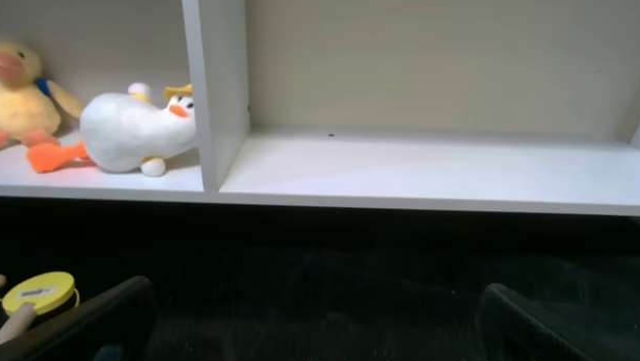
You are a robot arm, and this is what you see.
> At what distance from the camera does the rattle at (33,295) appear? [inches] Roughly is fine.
12 in
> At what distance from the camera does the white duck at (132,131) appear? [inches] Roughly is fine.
13 in
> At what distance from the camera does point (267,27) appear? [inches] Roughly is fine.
17 in
